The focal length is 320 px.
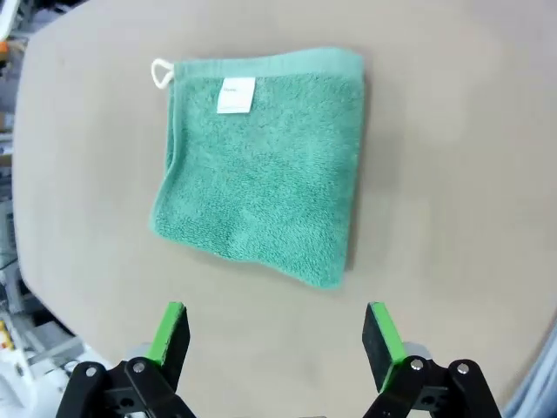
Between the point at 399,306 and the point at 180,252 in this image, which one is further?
the point at 180,252

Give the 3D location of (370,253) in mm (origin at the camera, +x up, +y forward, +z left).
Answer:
(-30, 234, -70)

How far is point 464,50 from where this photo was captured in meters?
0.180

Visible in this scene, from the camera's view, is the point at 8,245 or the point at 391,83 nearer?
the point at 391,83

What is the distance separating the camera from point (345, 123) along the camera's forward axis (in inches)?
8.20

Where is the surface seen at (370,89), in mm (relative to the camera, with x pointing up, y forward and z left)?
(94, 216, -68)

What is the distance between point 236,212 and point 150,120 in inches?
6.13

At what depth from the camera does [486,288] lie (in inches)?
7.71

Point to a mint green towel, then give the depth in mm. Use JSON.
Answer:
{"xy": [260, 165], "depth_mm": 246}

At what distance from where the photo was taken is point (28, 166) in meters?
0.497

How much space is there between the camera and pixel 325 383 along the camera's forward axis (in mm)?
268

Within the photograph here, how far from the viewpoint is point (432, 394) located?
3.18 inches

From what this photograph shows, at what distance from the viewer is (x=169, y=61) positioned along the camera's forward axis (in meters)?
0.292

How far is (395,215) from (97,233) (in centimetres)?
38.0

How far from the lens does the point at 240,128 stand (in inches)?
9.83

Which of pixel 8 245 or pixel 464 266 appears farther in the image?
pixel 8 245

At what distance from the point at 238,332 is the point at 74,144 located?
1.178 feet

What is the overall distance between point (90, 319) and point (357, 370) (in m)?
0.443
